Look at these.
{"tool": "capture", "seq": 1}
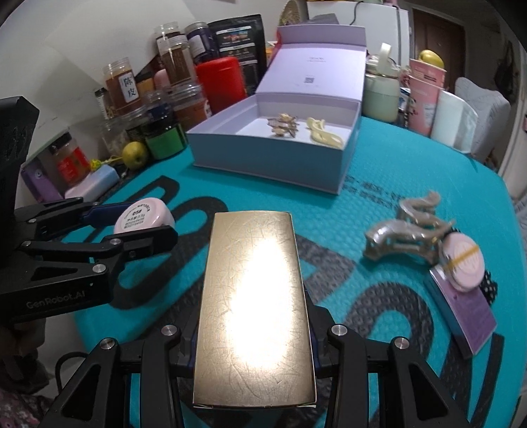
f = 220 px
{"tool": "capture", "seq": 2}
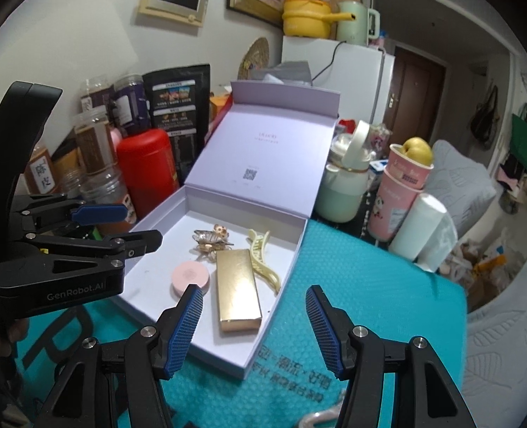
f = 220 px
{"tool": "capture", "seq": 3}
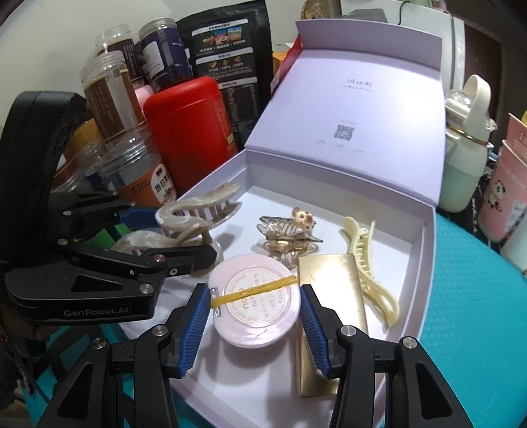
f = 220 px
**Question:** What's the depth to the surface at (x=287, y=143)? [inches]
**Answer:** I'd say 9.1 in.

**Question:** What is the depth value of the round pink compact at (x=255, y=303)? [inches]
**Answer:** Estimated at 4.1 in.

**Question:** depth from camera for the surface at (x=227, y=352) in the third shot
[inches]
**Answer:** The surface at (x=227, y=352) in the third shot sits about 5.6 in away.

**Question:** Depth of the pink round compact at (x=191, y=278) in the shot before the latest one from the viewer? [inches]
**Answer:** Looks like 9.9 in.

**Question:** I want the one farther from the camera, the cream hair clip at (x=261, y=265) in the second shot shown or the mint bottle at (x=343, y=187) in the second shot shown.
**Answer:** The mint bottle lies farther out.

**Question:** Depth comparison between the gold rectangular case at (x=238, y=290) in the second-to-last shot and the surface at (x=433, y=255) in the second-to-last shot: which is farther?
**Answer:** It would be the surface at (x=433, y=255) in the second-to-last shot.

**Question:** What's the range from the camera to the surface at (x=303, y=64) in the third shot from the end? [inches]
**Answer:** 15.8 in.

